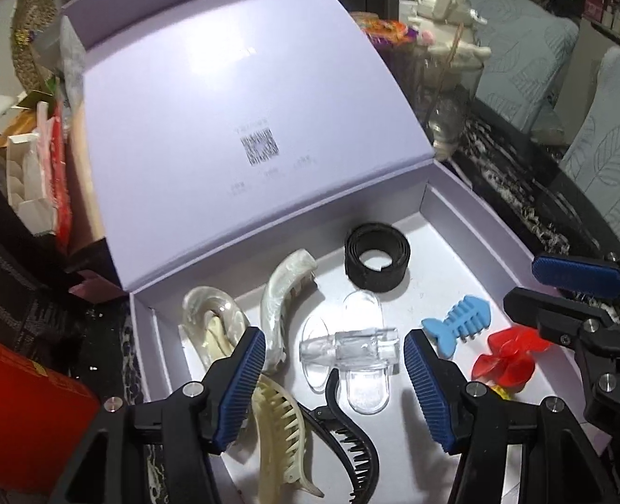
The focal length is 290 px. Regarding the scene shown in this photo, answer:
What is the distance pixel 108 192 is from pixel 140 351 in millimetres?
98

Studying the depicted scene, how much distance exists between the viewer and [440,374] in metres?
0.081

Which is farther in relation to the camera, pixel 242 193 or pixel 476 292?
pixel 476 292

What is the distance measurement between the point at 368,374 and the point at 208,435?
0.391ft

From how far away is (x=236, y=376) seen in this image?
8.5cm

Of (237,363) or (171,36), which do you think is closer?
(237,363)

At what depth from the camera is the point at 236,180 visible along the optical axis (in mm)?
158

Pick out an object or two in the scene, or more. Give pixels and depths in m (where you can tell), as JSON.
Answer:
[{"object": "open lilac box", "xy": [464, 217], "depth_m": 0.176}, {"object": "clear plastic clip", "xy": [352, 348]}, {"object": "black coiled band", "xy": [378, 264]}, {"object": "red container", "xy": [1, 419]}]

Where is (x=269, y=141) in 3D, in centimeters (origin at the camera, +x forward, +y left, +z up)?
(16.2, 2.5, 6.6)

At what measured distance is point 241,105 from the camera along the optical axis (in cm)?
16.0

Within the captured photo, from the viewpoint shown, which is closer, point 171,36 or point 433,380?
point 433,380

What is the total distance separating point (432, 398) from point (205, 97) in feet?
0.648

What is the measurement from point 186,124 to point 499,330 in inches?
9.74

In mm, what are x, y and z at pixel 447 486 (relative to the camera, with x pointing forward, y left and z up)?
(113, -78, -139)

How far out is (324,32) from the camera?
0.561 ft

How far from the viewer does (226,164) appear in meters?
0.158

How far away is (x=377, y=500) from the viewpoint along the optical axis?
0.116 meters

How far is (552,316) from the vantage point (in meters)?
0.084
